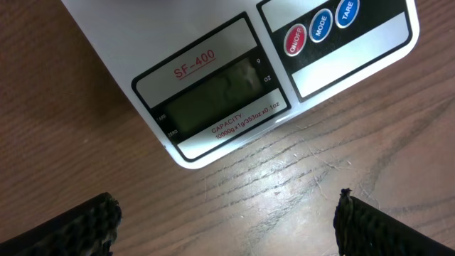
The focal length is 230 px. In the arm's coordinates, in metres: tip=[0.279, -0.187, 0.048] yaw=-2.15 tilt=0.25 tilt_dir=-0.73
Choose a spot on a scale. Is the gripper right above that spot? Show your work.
Scale: pixel (223, 66)
Spot straight below the gripper: (224, 161)
Error right in the picture ~ -0.001 m
Error up in the picture ~ 0.059 m
Picture right, in the arm's axes = (cos(yaw), sin(yaw)) = (cos(-2.15), sin(-2.15)) = (-0.547, -0.837)
Picture up, in the arm's axes = (-sin(yaw), cos(yaw)) = (0.837, -0.547)
Move = error right * picture right + error up * picture up = -0.001 * (-0.547, -0.837) + 0.059 * (0.837, -0.547) = (0.050, -0.031) m
New position = tip + move = (0.279, -0.187) + (0.050, -0.031) = (0.329, -0.218) m
Distance to move = sqrt(0.050**2 + (-0.031)**2) = 0.059 m
Lined up (within 0.02 m)? 0.059 >= 0.02, so no
